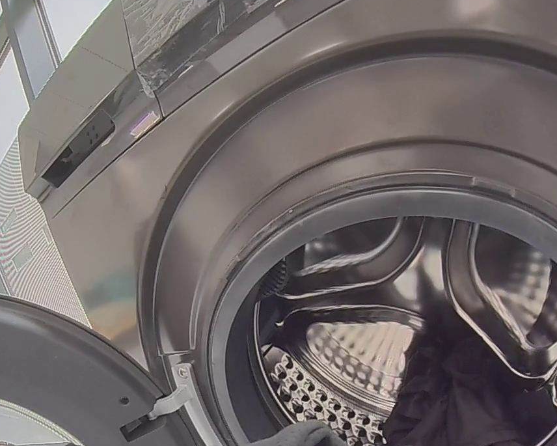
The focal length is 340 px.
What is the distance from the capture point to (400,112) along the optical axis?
6.86 inches

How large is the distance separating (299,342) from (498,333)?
0.32 m

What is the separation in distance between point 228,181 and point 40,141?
218 mm

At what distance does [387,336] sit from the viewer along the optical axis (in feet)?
1.65

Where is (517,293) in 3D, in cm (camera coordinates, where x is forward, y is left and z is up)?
(41.6, -33.4, -8.5)

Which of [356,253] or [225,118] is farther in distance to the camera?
[356,253]

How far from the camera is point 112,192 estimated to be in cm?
26.2

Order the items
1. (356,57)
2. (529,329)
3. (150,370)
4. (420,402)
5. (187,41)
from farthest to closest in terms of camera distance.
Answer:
(529,329)
(420,402)
(150,370)
(187,41)
(356,57)

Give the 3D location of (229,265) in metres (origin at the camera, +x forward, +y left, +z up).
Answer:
(0.237, 0.035, -0.030)

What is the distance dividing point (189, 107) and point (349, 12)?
0.362 feet

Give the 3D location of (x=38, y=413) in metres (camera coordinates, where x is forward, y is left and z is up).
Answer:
(0.206, 0.197, -0.153)

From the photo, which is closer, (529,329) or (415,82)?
(415,82)

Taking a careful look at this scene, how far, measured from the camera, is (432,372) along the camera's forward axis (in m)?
0.38

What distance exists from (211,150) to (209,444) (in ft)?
0.91

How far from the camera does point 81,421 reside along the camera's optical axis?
0.22 meters

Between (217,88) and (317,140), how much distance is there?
0.227ft

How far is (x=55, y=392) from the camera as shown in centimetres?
21.5

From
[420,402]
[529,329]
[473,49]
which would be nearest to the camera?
[473,49]

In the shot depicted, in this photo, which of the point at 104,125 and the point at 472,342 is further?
the point at 472,342

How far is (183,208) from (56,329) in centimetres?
14.9

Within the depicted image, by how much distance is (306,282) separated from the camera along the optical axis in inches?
21.74

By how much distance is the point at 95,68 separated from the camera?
0.24 m

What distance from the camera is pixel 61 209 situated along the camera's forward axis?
302mm
